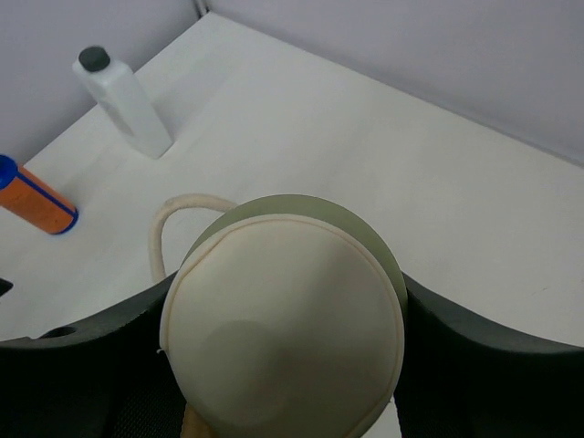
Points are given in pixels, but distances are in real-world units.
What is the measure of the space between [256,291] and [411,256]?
1.406 ft

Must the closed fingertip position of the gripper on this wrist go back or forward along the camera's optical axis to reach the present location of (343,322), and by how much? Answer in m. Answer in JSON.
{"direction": "back", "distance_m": 0.072}

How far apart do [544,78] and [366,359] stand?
54.6 cm

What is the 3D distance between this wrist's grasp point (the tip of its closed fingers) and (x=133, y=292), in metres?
0.411

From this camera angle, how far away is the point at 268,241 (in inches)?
3.08

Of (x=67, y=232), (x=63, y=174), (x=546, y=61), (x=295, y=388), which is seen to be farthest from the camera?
(x=63, y=174)

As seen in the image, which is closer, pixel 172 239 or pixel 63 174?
pixel 172 239

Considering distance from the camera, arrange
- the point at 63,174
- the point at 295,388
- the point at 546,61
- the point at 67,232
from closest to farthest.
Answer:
1. the point at 295,388
2. the point at 546,61
3. the point at 67,232
4. the point at 63,174

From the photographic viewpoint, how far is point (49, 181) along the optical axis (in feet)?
1.922

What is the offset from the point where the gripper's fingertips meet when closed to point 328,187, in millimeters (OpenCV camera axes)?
(49, -69, 384)

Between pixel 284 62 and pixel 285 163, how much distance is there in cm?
23.5

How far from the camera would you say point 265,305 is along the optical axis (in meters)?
0.077

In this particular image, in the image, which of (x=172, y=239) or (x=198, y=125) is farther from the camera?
(x=198, y=125)

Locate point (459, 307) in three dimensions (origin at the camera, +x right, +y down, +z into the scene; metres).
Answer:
(0.042, 0.022, 0.091)

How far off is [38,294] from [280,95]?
486mm

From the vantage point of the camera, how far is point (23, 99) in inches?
22.43

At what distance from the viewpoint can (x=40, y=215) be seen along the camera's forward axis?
490 millimetres

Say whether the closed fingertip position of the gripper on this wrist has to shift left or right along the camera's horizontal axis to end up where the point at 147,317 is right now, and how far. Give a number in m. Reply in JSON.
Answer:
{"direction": "left", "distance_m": 0.035}

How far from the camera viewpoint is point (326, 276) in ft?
0.253

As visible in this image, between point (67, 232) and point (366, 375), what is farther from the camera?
point (67, 232)

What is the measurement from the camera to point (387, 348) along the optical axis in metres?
0.079

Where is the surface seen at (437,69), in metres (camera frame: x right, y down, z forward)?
(0.221, -0.238, 0.553)

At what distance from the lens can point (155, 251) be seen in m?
0.264

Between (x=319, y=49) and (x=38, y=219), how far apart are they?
54.5 cm

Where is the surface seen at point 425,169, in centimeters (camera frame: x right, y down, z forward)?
(19.4, -7.9, 53.2)

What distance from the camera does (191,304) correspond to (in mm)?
80

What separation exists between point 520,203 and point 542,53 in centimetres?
19.4
